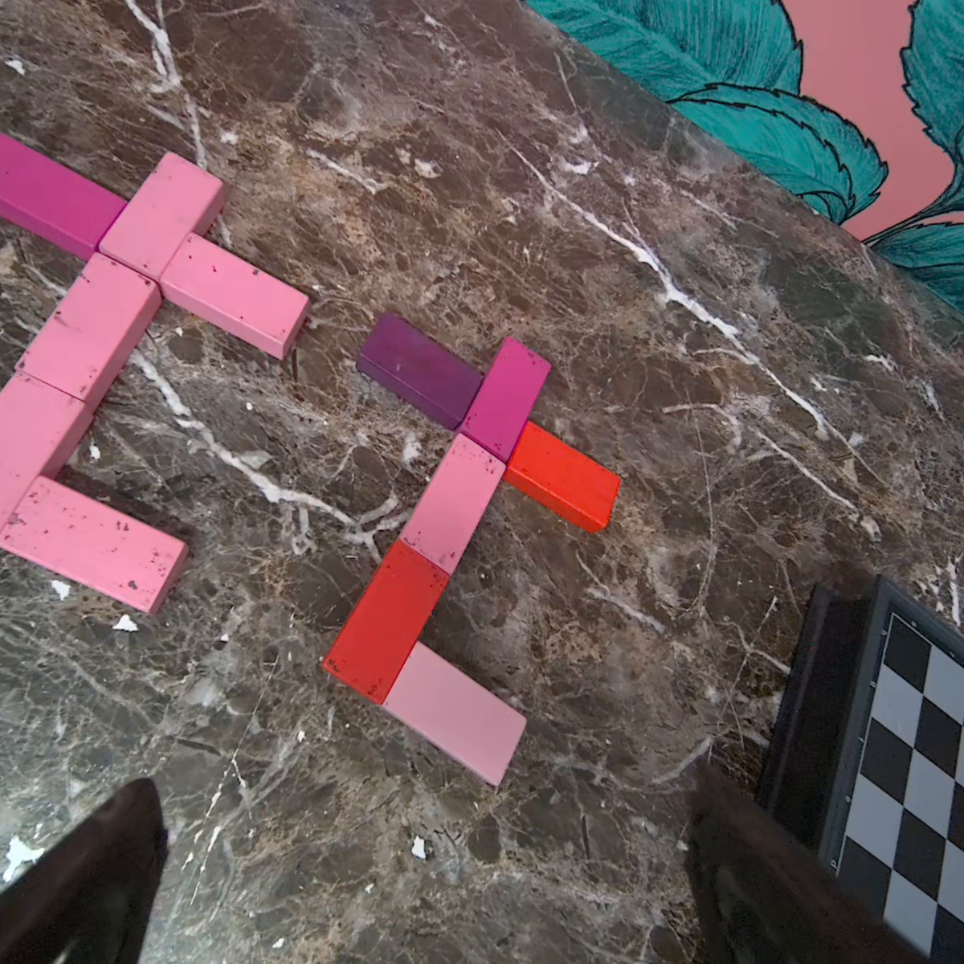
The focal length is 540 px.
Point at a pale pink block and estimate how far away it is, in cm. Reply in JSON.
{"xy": [437, 700], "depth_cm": 23.4}
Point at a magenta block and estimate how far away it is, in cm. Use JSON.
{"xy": [24, 185], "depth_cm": 23.8}
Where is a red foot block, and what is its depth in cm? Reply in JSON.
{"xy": [383, 627], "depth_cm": 23.6}
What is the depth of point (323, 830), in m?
0.223
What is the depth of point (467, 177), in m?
0.328
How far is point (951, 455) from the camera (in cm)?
39.1
